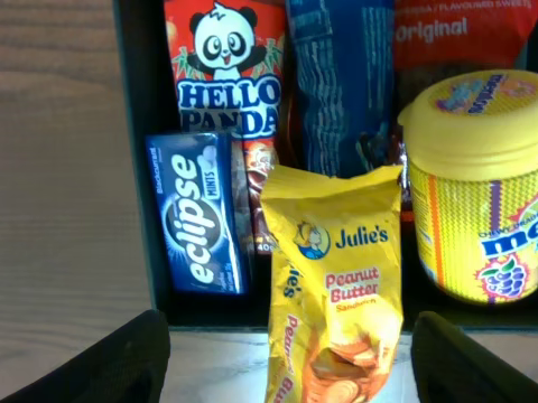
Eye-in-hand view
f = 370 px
> How far laterally do the gripper fingers have to travel to be aligned with the blue packet @ x=196, y=158?
Left: 3.7 centimetres.
> Q: fingertip offset to the container @ x=484, y=123 in gripper frame?
Right: 6.6 centimetres, up: 4.3 centimetres and forward: 4.8 centimetres.
> For alignment with the yellow packet @ x=331, y=216, would you move the gripper left or right?
Right.
> What's the vertical misalignment between the gripper heading and the blue packet @ x=196, y=158, seen in the wrist cam?
Up: 2.3 centimetres.
